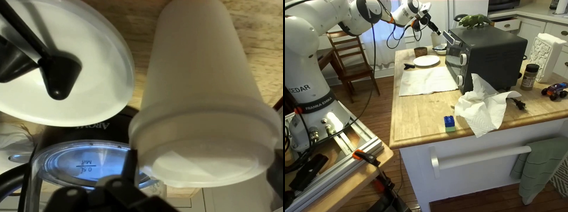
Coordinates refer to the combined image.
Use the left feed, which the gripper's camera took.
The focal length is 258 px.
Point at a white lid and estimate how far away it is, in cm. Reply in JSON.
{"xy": [208, 137], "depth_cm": 12.1}
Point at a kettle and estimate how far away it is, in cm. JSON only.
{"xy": [87, 165], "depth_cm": 29.7}
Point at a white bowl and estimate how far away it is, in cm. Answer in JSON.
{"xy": [98, 81], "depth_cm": 24.7}
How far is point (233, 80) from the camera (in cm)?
13.8
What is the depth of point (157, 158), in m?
0.13
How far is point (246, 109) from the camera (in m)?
0.12
